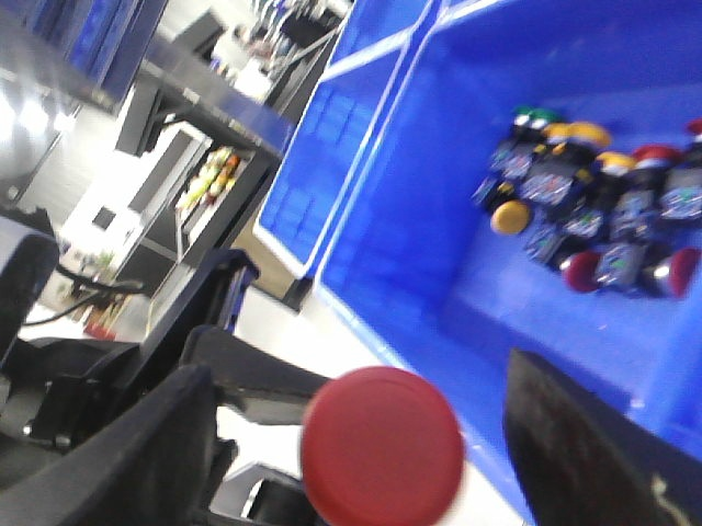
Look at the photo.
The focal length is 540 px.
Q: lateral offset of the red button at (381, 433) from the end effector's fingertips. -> That's 0.4cm right.
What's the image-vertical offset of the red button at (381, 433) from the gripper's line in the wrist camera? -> Nudge it 0.9cm down.
